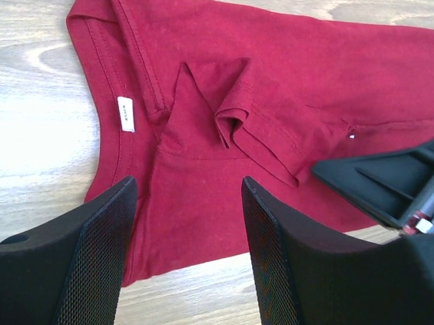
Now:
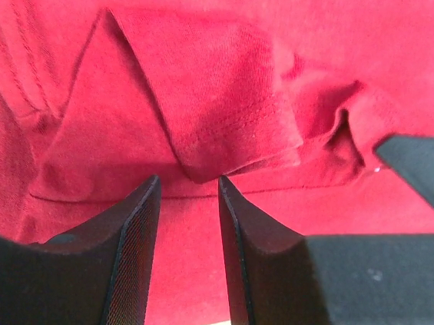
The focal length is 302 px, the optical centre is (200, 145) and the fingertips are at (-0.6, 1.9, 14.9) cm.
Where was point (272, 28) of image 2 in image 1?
[263, 62]
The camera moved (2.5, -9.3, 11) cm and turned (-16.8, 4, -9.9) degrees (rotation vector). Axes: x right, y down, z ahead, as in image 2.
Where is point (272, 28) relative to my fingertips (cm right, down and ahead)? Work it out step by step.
Same point in image 1: (263, 62)
Lens distortion: small
Without the rotation = (263, 62) rotated by (16.8, -4, 9.9) degrees = (271, -30)
Shift in y = -30 − 28 = -58 px
Pixels from centre = -30 − 145 = -175 px
Depth = (focal length × move down − pixels from centre × move ahead) ÷ shift = (302 × (-9.3) − (-175) × 11) ÷ (-58) = (-2808.6 − (-1925)) ÷ (-58) = -883.6 ÷ (-58) = 15.2 cm
Right of the camera = (x − centre x) × depth ÷ focal length = (272 − 200) × 15.2 ÷ 302 = 3.6 cm
Down from the camera = (y − centre y) × depth ÷ focal length = (28 − 145) × 15.2 ÷ 302 = -5.9 cm
From the fingertips = (right, down, depth) − fingertips = (3.6, -5.9, 15.2) − (-0.6, 1.9, 14.9) = (4.2, -7.8, 0.3) cm
Would closing now pinch that exact spot? no
